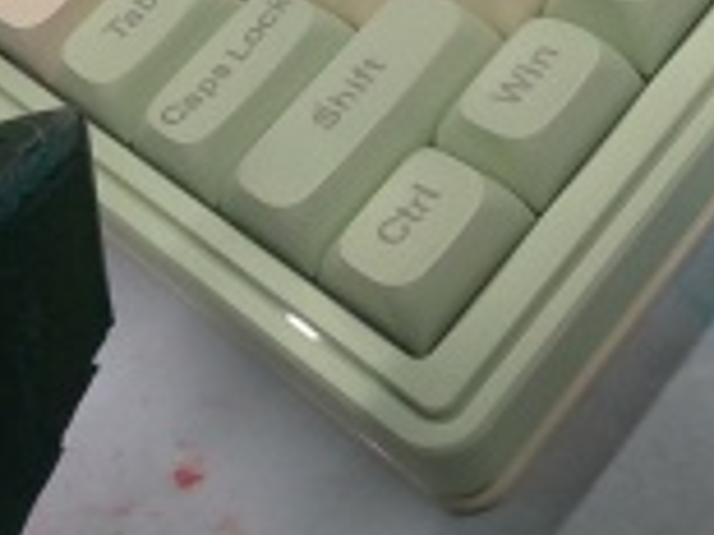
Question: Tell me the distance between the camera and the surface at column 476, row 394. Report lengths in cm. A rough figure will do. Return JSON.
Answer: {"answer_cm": 12}

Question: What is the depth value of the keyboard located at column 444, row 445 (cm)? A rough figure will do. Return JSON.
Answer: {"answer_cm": 12}

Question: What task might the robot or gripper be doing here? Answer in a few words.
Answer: Possibly pressing keyboard keys

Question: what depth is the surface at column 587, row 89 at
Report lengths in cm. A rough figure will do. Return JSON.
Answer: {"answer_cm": 12}

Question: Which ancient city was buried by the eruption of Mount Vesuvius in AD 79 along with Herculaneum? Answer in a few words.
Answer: Pompeii

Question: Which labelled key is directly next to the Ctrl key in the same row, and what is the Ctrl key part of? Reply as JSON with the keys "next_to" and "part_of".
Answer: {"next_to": "Win key", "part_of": "keyboard"}

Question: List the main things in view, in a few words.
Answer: Keyboard, stained pale surface, dark gripper-like object

